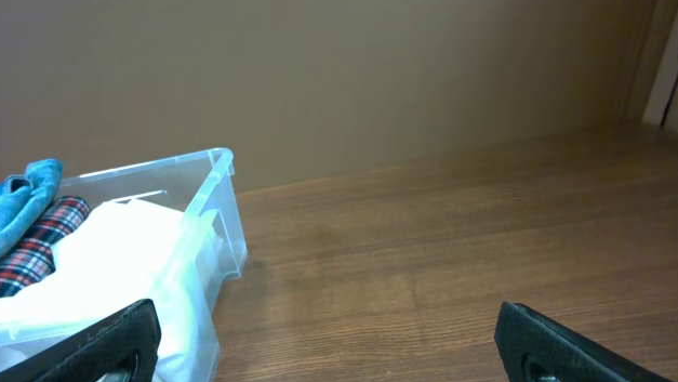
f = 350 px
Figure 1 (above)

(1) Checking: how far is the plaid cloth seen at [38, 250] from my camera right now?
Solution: 32.8 cm
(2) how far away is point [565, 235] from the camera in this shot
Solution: 38.2 cm
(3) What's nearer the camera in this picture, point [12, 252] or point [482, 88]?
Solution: point [12, 252]
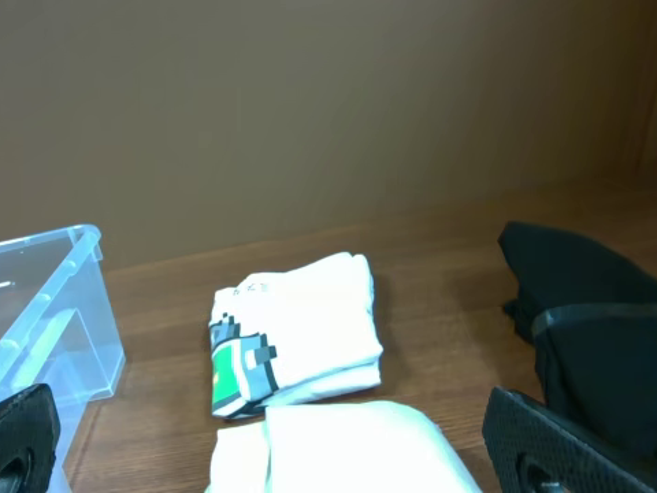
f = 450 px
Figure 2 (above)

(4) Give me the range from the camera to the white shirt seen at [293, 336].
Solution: 36.9 cm
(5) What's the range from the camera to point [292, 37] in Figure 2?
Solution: 50.9 cm
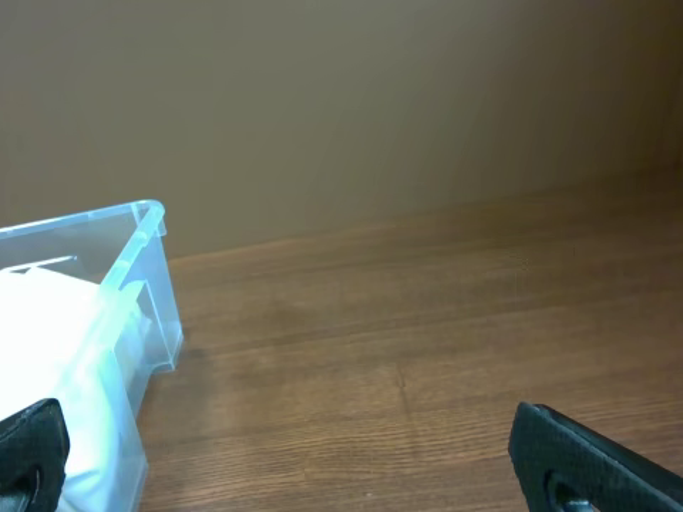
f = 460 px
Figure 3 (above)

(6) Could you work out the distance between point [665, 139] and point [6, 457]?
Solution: 75.2 cm
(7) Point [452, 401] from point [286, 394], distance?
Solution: 12.4 cm
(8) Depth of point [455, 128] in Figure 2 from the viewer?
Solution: 59.8 cm
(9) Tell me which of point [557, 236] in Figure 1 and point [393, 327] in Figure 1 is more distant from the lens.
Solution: point [557, 236] in Figure 1
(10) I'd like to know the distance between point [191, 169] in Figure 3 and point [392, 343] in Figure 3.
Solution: 33.1 cm
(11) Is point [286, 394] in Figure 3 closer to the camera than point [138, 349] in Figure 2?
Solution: yes
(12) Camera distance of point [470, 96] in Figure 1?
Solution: 57.3 cm
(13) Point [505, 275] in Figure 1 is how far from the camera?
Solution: 34.5 cm
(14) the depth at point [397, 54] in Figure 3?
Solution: 52.8 cm
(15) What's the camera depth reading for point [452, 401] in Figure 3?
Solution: 33.5 cm
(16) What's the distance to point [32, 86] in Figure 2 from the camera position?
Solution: 48.0 cm
